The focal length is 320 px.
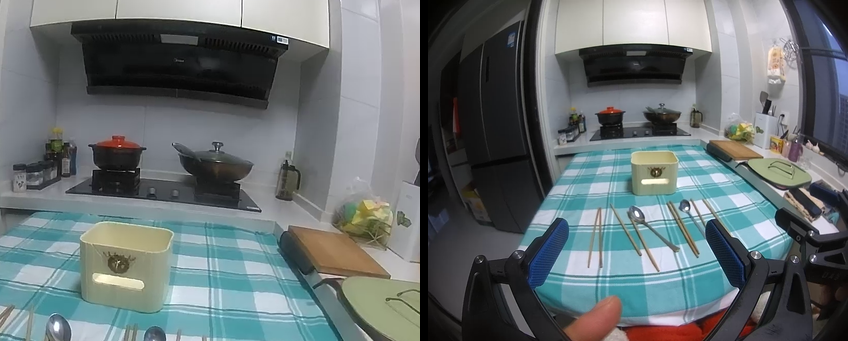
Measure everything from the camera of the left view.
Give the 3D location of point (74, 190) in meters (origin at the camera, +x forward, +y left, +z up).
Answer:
(1.150, 0.523, -0.064)

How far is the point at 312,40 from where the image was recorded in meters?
1.224

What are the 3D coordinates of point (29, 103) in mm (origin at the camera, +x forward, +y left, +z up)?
(1217, 766, 344)

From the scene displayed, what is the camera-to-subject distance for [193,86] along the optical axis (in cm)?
147.3

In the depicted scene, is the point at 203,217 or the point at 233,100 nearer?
the point at 203,217

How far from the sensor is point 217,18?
1.189 m

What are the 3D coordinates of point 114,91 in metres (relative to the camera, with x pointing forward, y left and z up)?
(1.554, 0.473, 0.430)

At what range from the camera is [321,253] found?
2.479ft

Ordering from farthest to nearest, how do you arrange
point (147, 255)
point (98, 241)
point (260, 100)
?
point (260, 100) → point (98, 241) → point (147, 255)

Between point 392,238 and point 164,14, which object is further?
point 164,14

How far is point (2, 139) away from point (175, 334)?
99.4 cm

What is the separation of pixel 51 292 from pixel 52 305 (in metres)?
0.049

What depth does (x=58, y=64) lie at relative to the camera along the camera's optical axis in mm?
1486

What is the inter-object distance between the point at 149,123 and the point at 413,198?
1242mm

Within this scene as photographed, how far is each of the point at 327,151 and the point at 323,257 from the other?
615 millimetres

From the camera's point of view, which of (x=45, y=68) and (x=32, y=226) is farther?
(x=45, y=68)

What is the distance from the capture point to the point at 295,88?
1624 millimetres

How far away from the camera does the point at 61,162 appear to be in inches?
56.91

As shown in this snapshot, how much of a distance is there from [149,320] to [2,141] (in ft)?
3.070

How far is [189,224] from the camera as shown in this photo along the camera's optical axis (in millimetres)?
1050

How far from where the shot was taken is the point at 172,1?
1166 millimetres

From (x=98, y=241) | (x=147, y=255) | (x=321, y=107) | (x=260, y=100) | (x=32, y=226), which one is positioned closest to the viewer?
(x=147, y=255)

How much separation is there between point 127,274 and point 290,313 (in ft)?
1.118
